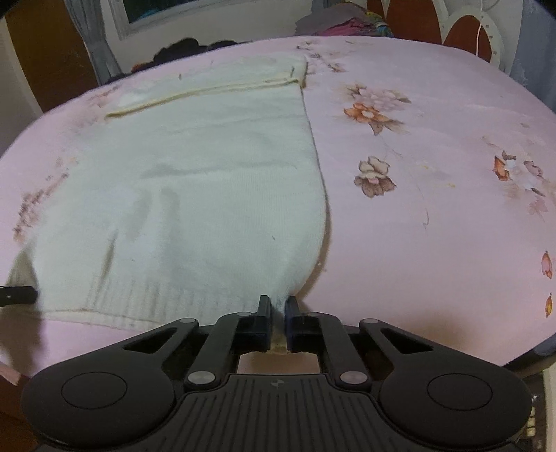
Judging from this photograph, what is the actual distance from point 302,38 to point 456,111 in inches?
20.14

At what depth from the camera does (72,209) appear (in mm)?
253

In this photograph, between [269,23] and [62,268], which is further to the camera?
[269,23]

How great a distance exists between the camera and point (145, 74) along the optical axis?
56.7 cm

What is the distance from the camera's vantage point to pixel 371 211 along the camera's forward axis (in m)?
0.205

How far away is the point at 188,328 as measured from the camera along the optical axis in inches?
3.38

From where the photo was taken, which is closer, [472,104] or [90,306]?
[90,306]

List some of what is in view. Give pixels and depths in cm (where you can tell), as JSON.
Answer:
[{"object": "pink sheet", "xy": [434, 208], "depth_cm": 20.1}, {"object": "window", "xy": [153, 7]}]

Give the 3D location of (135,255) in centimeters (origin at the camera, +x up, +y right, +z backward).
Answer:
(-1.2, -11.9, -19.7)

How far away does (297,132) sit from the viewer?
0.911 ft

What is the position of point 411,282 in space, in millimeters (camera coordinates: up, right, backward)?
(-30, 97, -166)

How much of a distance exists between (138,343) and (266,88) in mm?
406

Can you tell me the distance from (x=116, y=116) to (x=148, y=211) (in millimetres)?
344

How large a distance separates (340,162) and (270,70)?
12.16 inches

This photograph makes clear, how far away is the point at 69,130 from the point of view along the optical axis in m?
0.448

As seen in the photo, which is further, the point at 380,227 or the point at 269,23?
the point at 269,23

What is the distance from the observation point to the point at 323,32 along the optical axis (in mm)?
1132

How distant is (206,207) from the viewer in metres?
0.221
